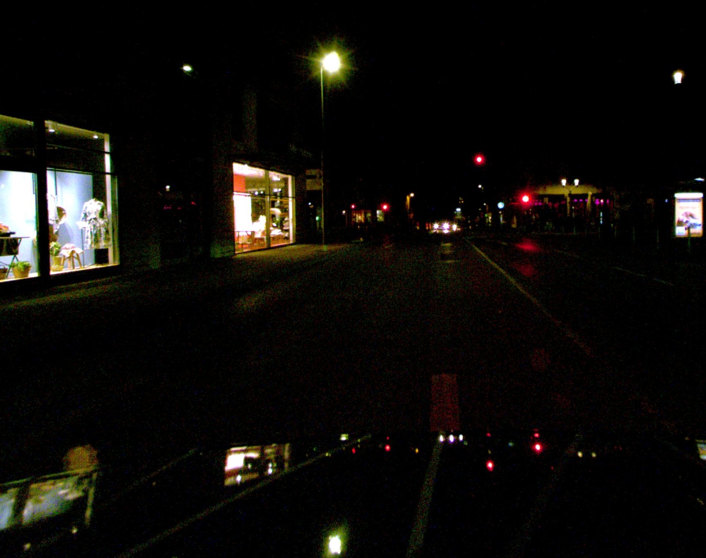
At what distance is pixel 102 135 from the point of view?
11.1 metres

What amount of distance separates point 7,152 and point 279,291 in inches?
351

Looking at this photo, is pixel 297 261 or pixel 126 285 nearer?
pixel 126 285

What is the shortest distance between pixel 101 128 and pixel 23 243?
291cm

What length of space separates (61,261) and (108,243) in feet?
3.04

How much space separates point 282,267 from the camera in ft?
45.1

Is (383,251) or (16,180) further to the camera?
(383,251)

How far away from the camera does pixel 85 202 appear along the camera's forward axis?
11.9m

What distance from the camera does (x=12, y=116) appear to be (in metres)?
9.16

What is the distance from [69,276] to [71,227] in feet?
4.69

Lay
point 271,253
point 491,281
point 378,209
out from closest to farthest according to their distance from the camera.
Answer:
point 491,281, point 271,253, point 378,209

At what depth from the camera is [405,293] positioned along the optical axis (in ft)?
29.5

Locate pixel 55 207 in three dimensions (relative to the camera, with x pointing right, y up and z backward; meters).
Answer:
(-6.58, 1.74, -11.20)

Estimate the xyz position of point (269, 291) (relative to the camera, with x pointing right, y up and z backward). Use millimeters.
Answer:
(-1734, -240, -10311)

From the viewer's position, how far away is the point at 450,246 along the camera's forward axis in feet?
70.3

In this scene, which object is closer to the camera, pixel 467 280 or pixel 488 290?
pixel 488 290

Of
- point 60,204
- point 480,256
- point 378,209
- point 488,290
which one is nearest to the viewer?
point 488,290

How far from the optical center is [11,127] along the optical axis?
34.9 feet

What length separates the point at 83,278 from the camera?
11.0 metres

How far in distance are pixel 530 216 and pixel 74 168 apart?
35109 mm

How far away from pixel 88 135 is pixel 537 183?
3337 centimetres

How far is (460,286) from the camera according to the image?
30.8 feet

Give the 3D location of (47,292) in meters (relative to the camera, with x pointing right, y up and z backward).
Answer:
(-5.97, -0.18, -10.21)
